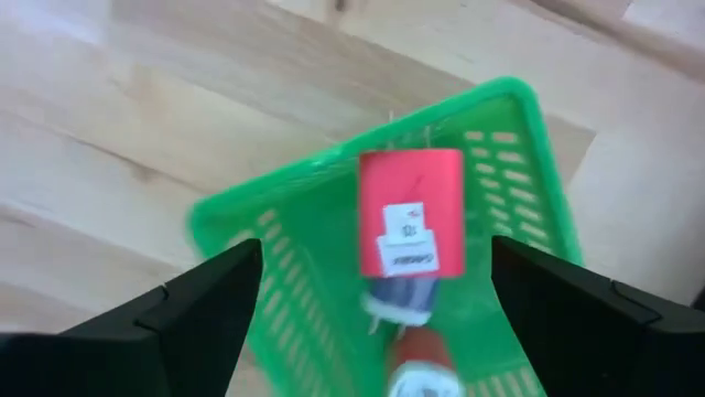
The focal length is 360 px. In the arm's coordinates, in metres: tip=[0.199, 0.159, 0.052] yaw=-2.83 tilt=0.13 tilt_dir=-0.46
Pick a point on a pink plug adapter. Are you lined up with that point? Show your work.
Pink plug adapter: at (412, 220)
Spot straight below the gripper: (384, 257)
Offset right in the image ≈ 0.008 m
Offset up in the image ≈ 0.012 m
Image right, in the arm's axes = (cos(yaw), sin(yaw)) = (cos(-2.83), sin(-2.83)) = (-0.952, -0.307)
Image up, in the arm's axes = (-sin(yaw), cos(yaw)) = (0.307, -0.952)
Move = offset right × image right + offset up × image up = 0.008 × (-0.952, -0.307) + 0.012 × (0.307, -0.952) = (-0.004, -0.014) m
Target = tip + move = (0.199, 0.159) + (-0.004, -0.014) = (0.195, 0.145) m
Length of the move = √((-0.004)² + (-0.014)²) = 0.015 m
Lined up (within 0.02 m)? 0.015 < 0.02, so yes
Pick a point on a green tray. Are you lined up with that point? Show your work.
Green tray: at (292, 208)
Spot straight below the gripper: (384, 257)
Offset right in the image ≈ -0.043 m
Offset up in the image ≈ -0.004 m
Image right, in the arm's axes = (cos(yaw), sin(yaw)) = (cos(-2.83), sin(-2.83)) = (-0.952, -0.307)
Image up, in the arm's axes = (-sin(yaw), cos(yaw)) = (0.307, -0.952)
Move = offset right × image right + offset up × image up = -0.043 × (-0.952, -0.307) + (-0.004) × (0.307, -0.952) = (0.040, 0.017) m
Target = tip + move = (0.199, 0.159) + (0.040, 0.017) = (0.239, 0.176) m
Length of the move = √(0.040² + 0.017²) = 0.043 m
Lined up (within 0.02 m)? 0.043 ≥ 0.02, so no
